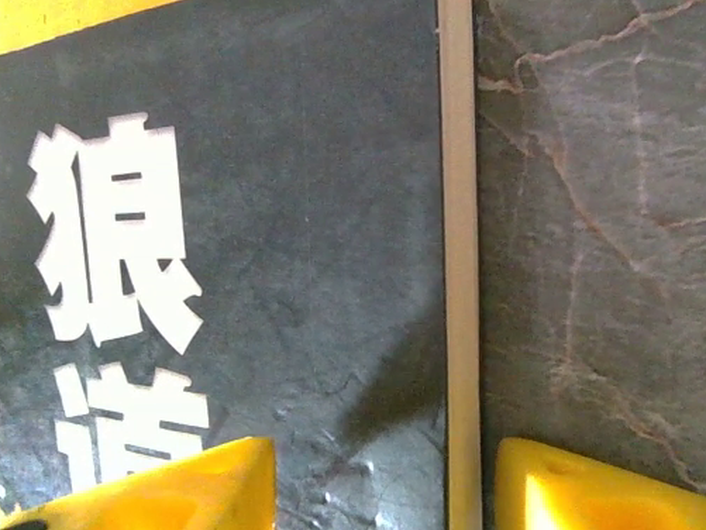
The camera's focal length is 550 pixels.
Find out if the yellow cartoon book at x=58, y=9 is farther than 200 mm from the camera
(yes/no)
No.
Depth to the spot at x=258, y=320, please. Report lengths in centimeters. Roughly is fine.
10
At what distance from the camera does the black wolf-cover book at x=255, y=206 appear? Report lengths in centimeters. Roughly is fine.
9
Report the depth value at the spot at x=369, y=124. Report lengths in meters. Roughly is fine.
0.08
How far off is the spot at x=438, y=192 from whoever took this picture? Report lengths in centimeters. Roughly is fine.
8
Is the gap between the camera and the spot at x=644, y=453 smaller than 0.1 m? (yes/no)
Yes.
